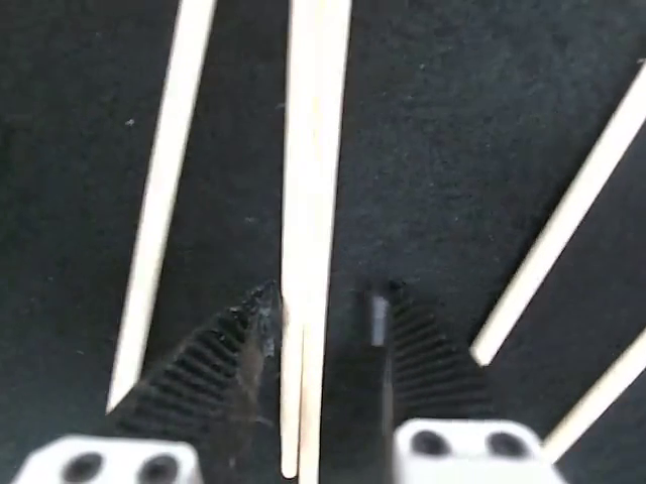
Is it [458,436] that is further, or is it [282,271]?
[282,271]

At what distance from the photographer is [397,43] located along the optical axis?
9.3 cm

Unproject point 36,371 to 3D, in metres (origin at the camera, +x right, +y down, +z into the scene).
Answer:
(-0.073, 0.035, 0.119)

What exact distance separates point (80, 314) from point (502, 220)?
0.344ft

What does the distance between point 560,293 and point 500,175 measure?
1.47 inches

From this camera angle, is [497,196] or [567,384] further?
[567,384]

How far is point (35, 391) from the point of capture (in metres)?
0.12

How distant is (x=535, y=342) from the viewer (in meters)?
0.12

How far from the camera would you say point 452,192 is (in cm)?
10.6

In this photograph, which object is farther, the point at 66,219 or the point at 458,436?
the point at 66,219

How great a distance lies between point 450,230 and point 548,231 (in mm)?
24

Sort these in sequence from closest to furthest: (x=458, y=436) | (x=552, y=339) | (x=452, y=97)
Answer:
1. (x=458, y=436)
2. (x=452, y=97)
3. (x=552, y=339)

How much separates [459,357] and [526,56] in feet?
0.21

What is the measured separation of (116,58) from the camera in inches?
3.63

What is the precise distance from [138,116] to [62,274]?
4.3cm

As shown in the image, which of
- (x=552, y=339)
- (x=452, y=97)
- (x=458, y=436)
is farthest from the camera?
(x=552, y=339)

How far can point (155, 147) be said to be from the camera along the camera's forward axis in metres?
0.10

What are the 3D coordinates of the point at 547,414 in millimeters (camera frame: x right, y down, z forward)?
(66, 52, 133)

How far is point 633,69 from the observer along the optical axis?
9.7 cm

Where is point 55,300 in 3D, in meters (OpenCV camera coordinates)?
(-0.064, 0.016, 0.112)

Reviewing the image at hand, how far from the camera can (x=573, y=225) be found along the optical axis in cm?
11.0

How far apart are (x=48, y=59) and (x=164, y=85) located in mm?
23

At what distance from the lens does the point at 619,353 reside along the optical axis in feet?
0.41
